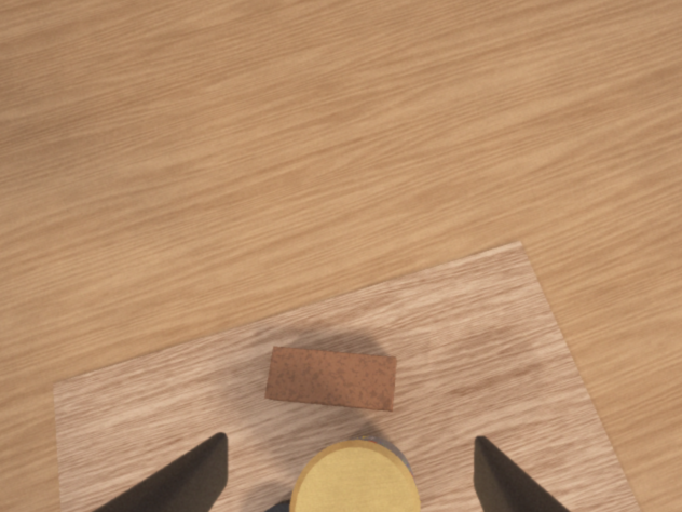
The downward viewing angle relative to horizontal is 68°.
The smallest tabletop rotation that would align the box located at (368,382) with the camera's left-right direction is 7°.
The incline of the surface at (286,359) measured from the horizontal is 0°.
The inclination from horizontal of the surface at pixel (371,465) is 0°.
